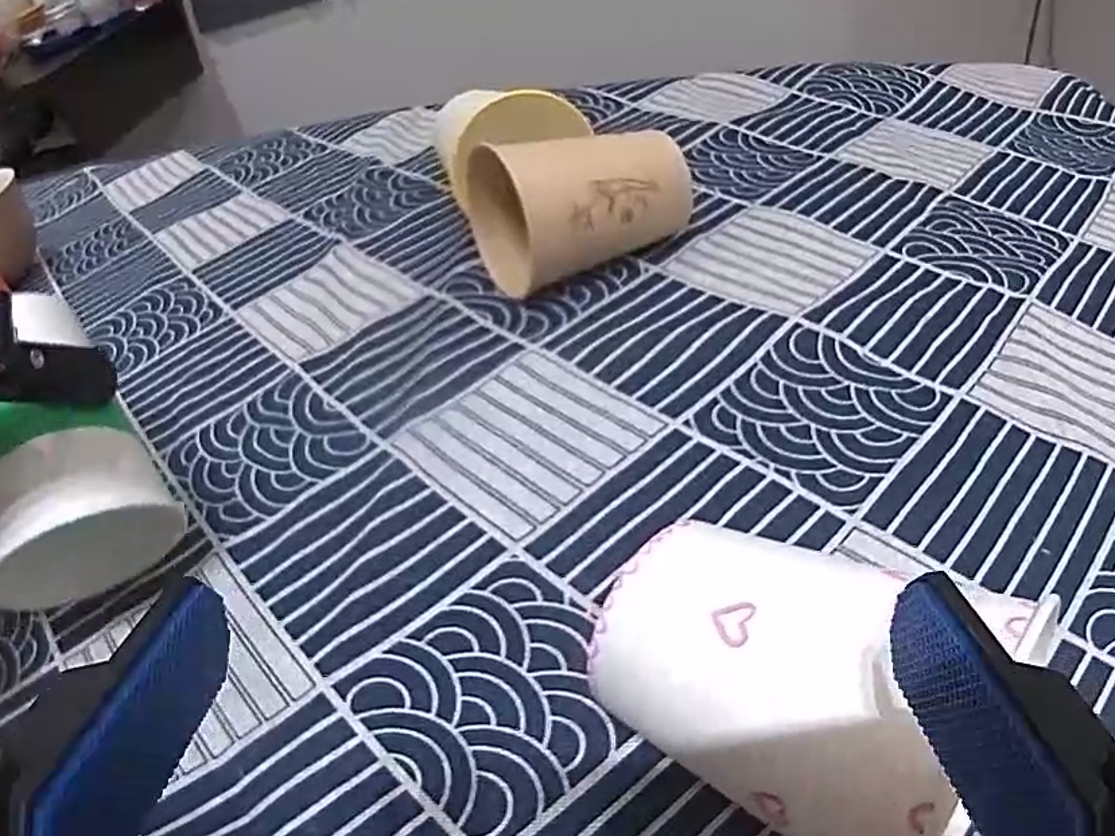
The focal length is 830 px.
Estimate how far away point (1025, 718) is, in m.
0.07
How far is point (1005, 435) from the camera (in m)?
0.26
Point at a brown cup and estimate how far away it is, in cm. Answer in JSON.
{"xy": [562, 206], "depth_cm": 33.6}
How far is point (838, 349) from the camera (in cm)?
30.7
